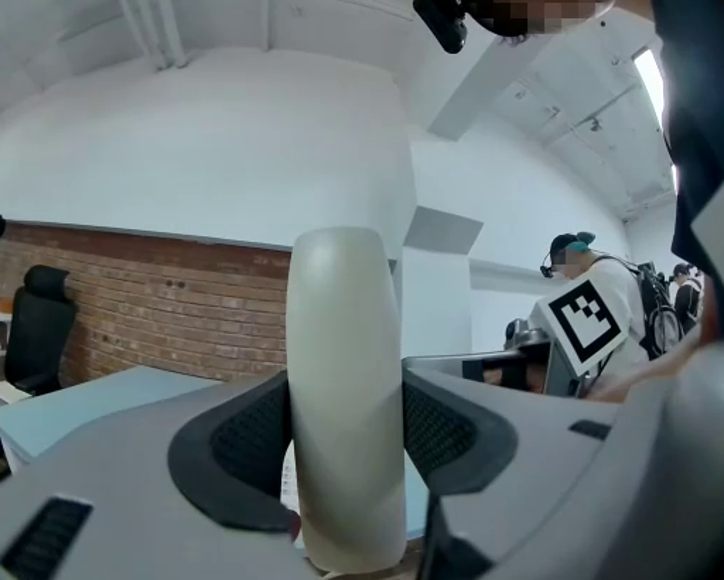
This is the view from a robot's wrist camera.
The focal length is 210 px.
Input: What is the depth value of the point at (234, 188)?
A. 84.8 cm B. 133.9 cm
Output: A.
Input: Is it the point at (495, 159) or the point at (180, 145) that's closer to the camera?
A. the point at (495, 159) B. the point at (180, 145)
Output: B.
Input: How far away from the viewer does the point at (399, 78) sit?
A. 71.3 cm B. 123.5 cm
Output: B.
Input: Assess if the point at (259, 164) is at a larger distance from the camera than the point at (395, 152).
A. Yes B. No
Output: B.
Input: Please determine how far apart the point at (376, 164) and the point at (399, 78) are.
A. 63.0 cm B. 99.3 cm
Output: B.
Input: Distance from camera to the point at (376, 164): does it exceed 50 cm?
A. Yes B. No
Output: A.
